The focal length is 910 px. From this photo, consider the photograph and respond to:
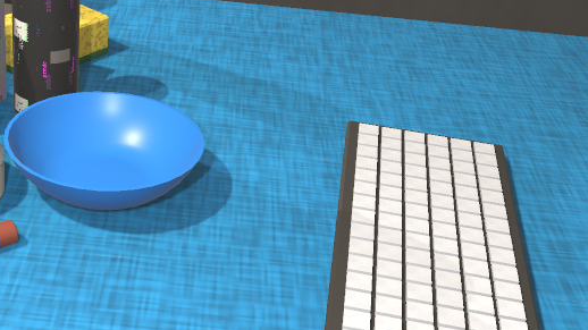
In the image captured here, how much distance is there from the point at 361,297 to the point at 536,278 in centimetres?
14.5

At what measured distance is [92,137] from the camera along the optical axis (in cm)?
70.5

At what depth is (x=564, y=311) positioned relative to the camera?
621 millimetres

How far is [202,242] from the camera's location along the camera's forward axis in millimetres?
628

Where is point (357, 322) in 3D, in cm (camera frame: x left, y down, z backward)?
(-3.7, 9.4, -55.3)

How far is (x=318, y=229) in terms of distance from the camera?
0.662 meters

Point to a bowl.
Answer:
(103,147)

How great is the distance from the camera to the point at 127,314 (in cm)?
55.4

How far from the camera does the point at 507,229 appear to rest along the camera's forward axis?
2.182 ft

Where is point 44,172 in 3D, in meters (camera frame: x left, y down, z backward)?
(0.183, 0.006, -0.660)

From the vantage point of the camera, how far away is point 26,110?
26.38 inches

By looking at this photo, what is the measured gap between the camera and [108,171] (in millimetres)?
681
